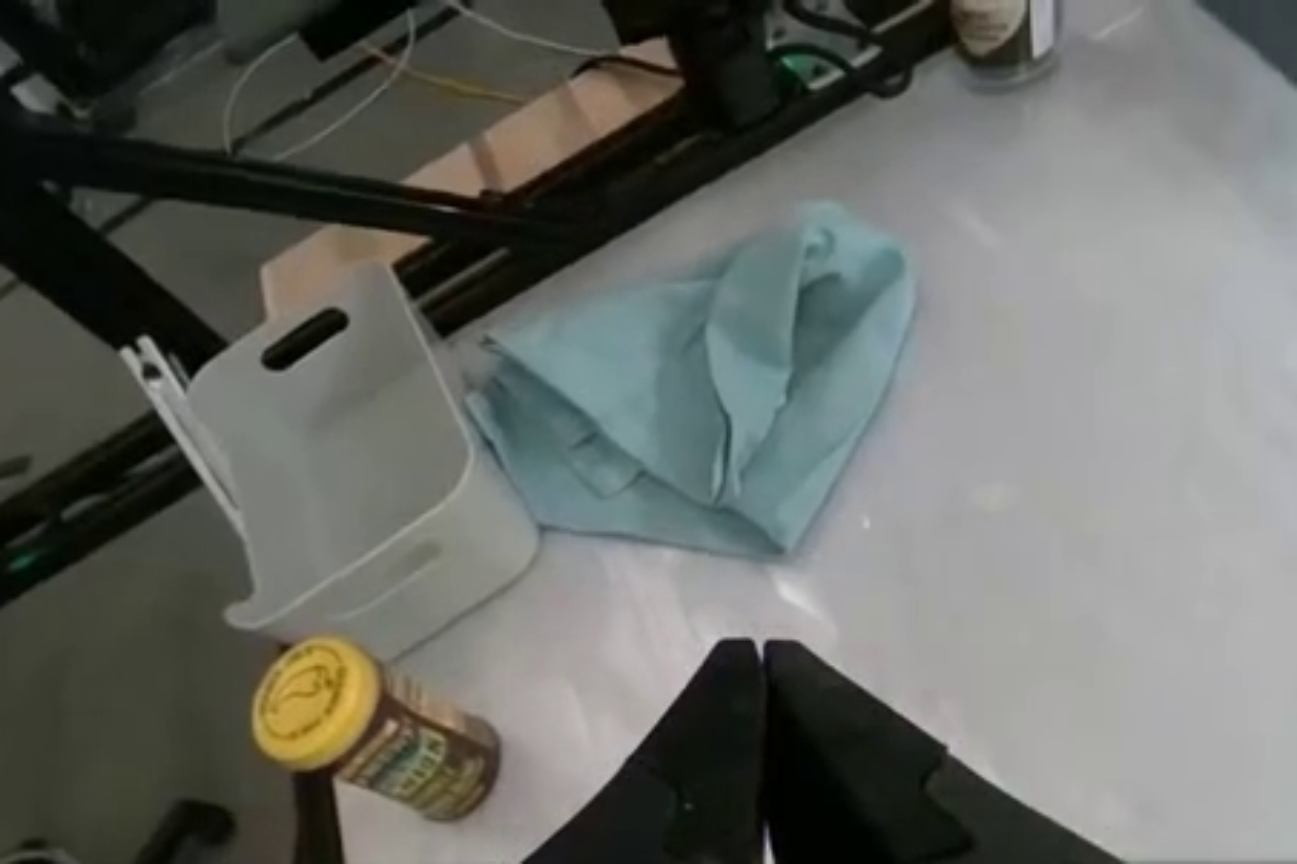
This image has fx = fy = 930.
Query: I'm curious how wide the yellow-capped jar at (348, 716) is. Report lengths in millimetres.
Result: 43mm.
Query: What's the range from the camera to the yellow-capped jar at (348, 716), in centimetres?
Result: 33.8cm.
